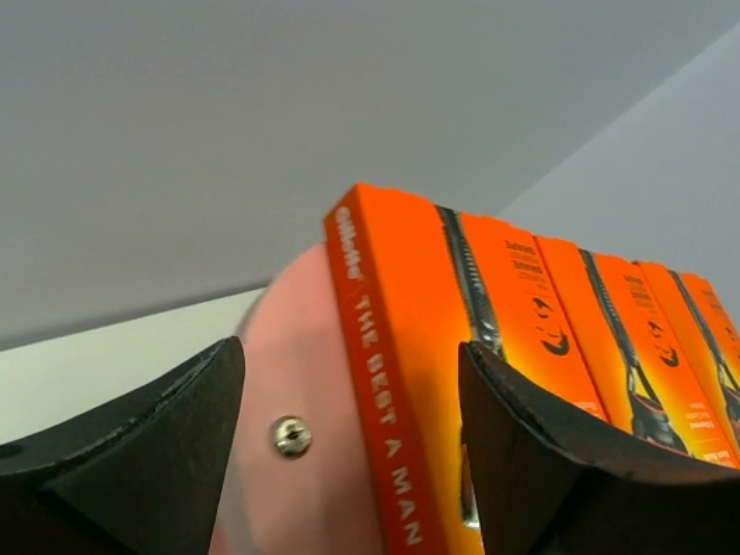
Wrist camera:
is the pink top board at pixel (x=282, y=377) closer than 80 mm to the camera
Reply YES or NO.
NO.
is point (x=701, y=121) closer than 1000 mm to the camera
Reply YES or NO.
YES.
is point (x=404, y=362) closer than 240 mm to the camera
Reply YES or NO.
YES.
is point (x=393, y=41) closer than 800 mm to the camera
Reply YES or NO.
YES.
